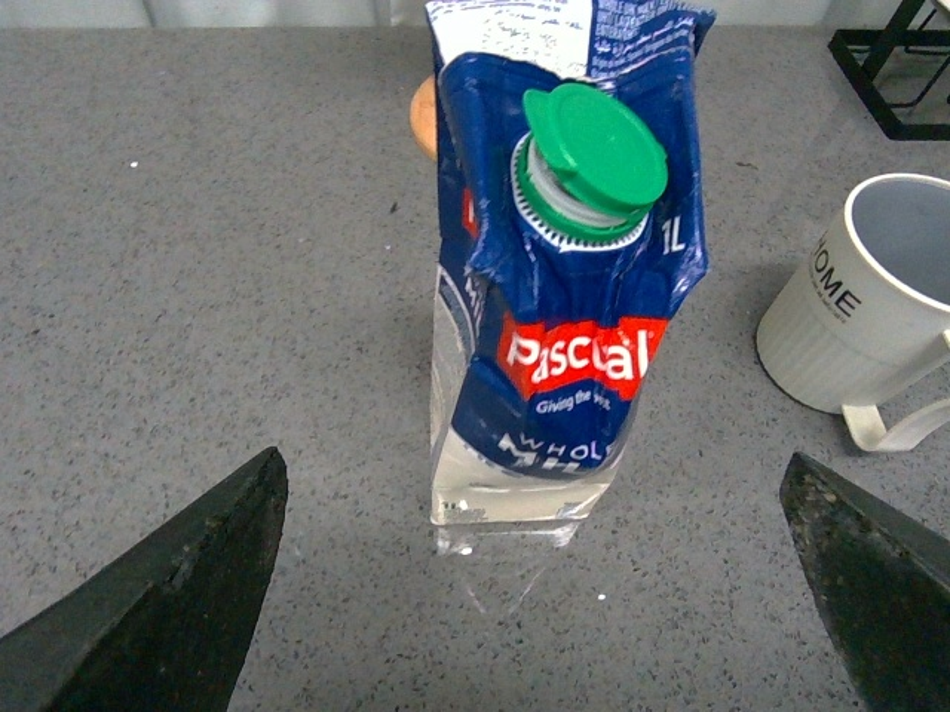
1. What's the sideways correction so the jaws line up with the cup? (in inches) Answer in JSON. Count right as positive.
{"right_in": 6.3}
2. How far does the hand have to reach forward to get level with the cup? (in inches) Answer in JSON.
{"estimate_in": 6.1}
